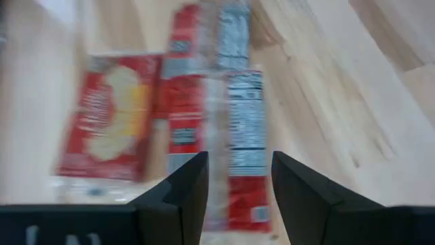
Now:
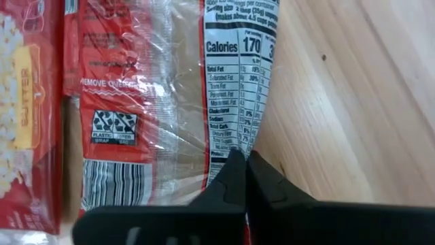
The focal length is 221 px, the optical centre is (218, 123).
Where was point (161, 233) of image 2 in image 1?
on the gripper
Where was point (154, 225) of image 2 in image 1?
on the gripper
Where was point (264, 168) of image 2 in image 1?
on the gripper
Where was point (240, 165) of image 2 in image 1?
on the gripper
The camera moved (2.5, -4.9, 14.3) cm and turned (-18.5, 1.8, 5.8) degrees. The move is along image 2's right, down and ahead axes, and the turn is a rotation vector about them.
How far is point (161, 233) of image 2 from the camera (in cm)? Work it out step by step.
Match in image 1: it moves with the camera, so can't triangulate
Estimated depth ≈ 3.5 cm
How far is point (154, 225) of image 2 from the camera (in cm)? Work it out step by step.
Match in image 1: it moves with the camera, so can't triangulate
Estimated depth ≈ 3.4 cm
